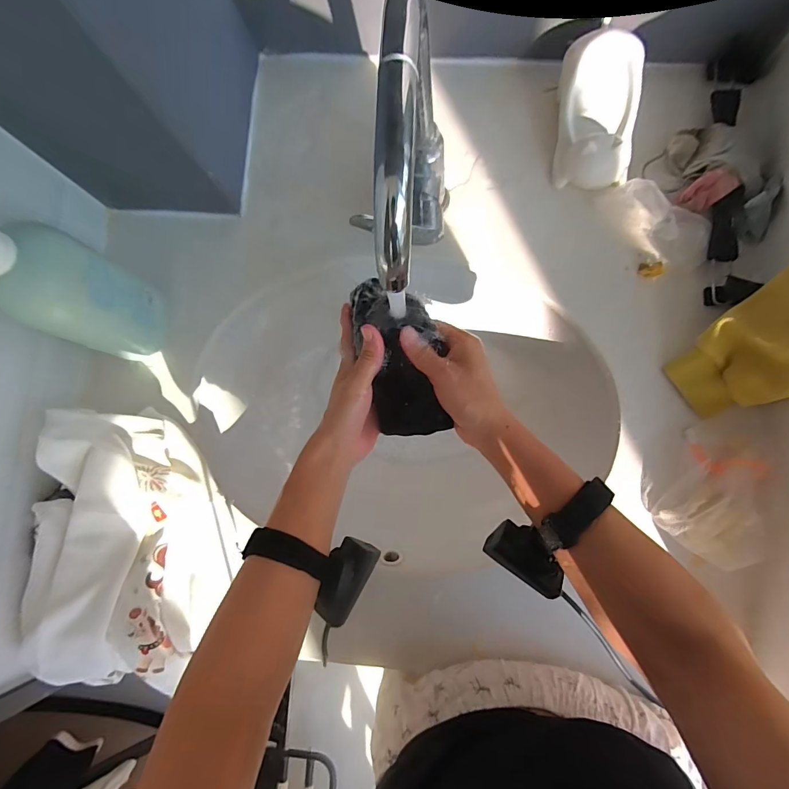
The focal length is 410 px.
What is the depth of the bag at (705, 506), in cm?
41.4
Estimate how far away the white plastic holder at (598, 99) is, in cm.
43.9
